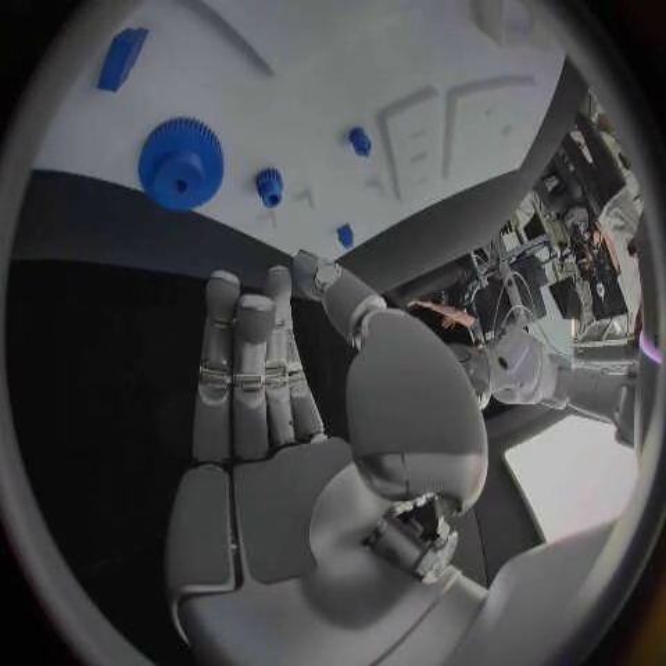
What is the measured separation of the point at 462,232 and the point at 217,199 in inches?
19.35

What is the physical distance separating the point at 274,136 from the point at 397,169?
123 mm

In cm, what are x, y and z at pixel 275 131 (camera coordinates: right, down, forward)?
(-3.7, -11.5, 10.1)

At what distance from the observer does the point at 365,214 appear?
225 millimetres

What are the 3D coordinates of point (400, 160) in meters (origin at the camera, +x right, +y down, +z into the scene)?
(0.071, -0.134, 0.145)

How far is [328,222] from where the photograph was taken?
0.22 m

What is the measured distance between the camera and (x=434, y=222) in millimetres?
294

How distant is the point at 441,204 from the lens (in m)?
0.24

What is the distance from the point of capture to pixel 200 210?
0.440 feet

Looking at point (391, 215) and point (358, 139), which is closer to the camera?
point (358, 139)

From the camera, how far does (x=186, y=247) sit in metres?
0.17

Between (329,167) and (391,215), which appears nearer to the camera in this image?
(329,167)

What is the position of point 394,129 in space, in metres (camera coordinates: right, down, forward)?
(0.055, -0.133, 0.113)

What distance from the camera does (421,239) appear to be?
1.138 feet

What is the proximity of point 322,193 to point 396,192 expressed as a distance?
0.313 feet

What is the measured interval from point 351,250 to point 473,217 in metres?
0.28

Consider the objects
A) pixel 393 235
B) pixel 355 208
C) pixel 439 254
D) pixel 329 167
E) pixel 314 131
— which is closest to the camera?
pixel 314 131

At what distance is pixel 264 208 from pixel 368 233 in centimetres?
16.8

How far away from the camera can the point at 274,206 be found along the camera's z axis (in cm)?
14.3

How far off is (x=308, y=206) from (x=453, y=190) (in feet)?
0.71

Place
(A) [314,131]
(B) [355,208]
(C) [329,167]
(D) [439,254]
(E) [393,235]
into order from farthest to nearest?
(D) [439,254] → (E) [393,235] → (B) [355,208] → (C) [329,167] → (A) [314,131]

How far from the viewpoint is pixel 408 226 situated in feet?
0.95

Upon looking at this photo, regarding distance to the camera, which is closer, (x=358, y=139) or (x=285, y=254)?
(x=358, y=139)
